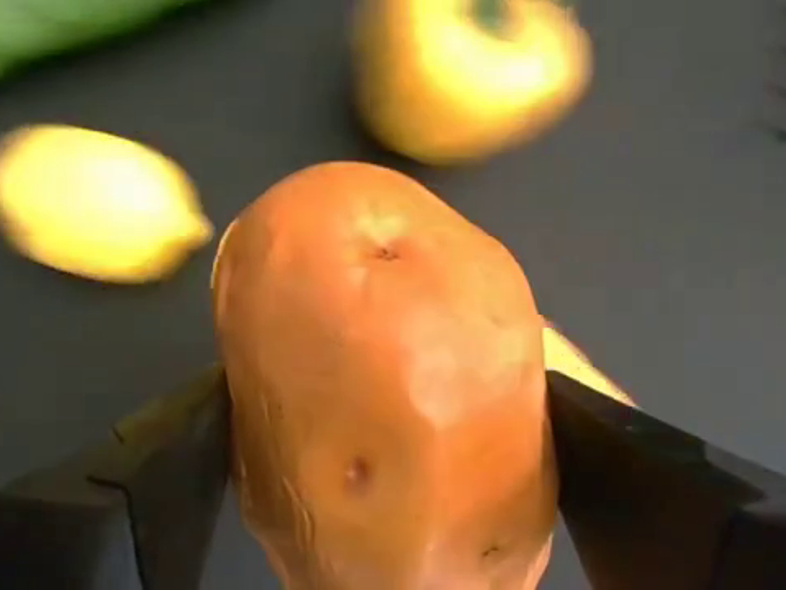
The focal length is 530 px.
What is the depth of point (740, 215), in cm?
29.9
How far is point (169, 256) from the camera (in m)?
0.208
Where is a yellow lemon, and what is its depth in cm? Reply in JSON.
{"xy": [90, 199], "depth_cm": 18.0}
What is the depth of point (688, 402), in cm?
27.5
